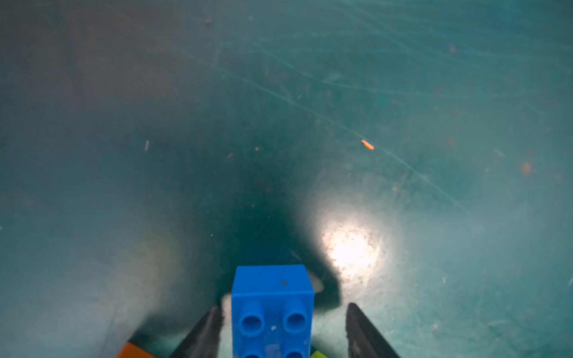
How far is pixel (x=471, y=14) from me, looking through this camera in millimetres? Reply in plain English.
77mm, roughly.
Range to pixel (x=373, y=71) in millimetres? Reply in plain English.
I'd estimate 79mm.
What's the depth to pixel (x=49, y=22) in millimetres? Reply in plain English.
67mm from the camera.
